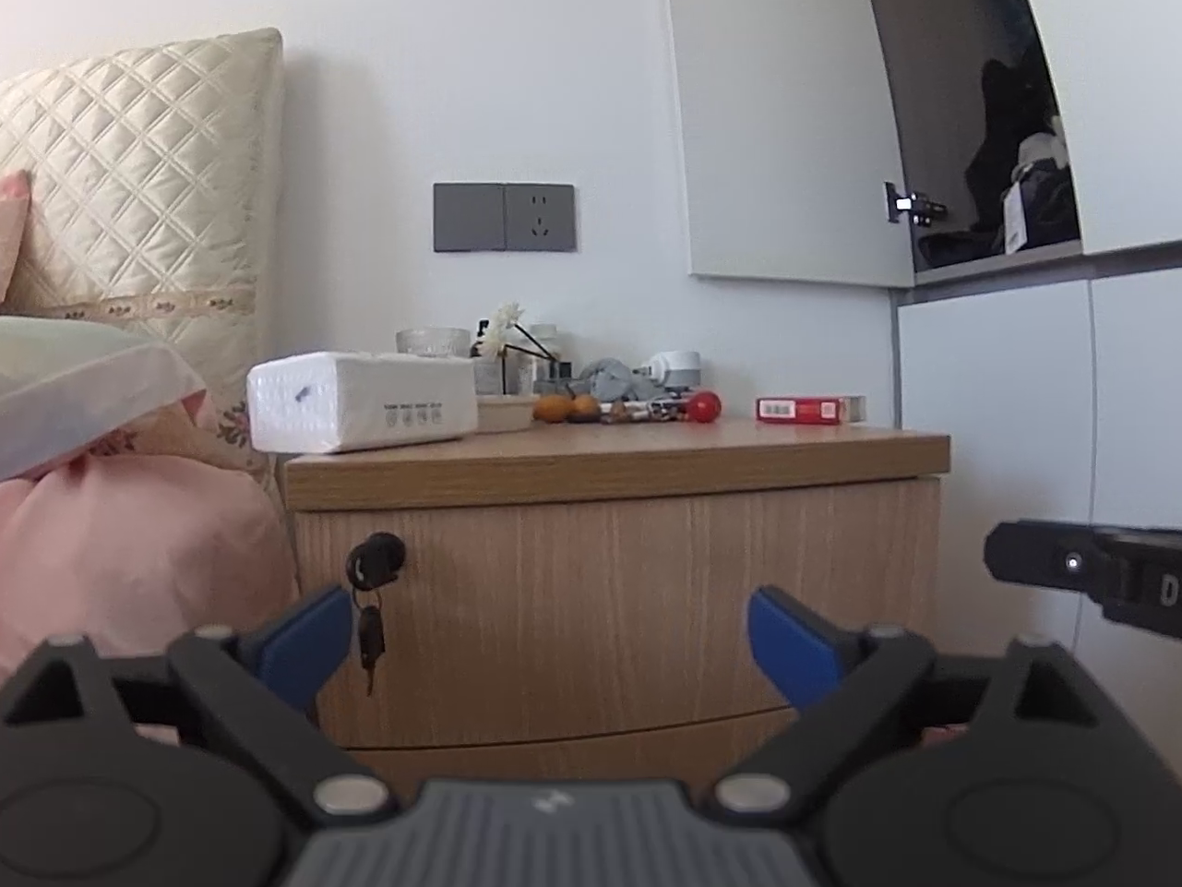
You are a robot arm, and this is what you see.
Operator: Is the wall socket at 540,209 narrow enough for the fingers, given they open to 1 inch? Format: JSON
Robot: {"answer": false}
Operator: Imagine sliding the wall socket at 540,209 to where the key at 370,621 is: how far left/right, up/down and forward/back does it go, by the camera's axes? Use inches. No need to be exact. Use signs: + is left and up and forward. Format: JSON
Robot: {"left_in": 3, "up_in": -14, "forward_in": -19}
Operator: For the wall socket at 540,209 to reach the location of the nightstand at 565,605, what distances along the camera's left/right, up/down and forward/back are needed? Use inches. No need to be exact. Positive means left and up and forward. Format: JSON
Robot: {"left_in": -1, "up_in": -14, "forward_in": -17}
